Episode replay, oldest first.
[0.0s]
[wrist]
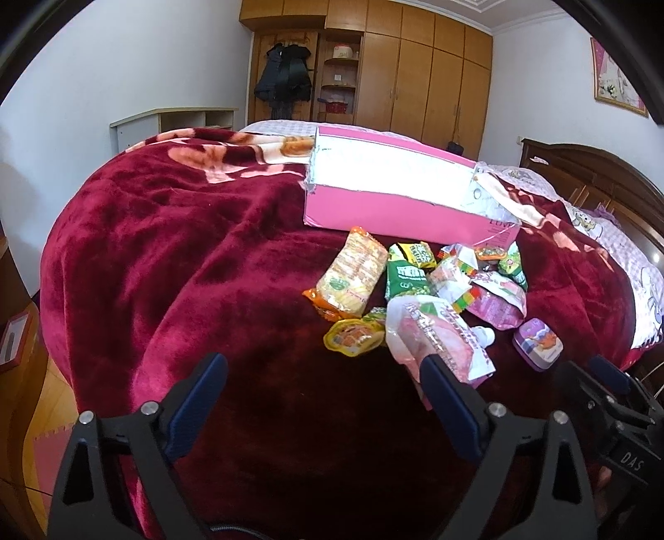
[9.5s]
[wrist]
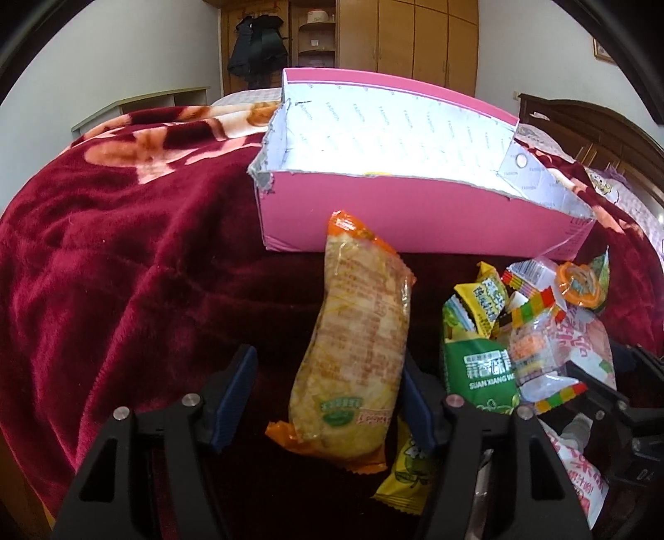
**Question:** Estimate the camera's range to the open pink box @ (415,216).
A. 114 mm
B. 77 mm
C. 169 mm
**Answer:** A.

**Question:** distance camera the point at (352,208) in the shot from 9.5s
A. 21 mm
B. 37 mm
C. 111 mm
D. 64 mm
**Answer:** C.

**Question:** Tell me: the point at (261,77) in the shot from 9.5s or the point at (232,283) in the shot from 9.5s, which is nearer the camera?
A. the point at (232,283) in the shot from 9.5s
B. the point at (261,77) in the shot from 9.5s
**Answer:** A.

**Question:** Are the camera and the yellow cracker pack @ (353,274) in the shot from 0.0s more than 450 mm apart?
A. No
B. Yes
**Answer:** A.

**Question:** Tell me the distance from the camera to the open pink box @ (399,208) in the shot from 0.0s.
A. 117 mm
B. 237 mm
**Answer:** B.

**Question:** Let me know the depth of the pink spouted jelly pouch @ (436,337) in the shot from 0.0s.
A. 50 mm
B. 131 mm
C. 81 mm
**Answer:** B.

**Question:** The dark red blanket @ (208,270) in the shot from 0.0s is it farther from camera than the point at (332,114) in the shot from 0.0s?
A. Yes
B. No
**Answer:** B.

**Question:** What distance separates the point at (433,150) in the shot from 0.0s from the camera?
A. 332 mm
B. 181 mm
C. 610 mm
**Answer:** A.

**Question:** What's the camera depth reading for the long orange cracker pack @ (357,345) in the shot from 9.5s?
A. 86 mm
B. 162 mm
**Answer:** A.

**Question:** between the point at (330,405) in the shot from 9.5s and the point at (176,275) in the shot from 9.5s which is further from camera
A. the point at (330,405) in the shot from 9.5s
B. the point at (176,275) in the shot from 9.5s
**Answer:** B.

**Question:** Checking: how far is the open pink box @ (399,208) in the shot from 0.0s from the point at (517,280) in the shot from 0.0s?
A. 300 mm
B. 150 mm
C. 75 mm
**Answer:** B.

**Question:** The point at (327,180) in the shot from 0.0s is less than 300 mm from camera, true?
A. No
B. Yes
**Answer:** A.

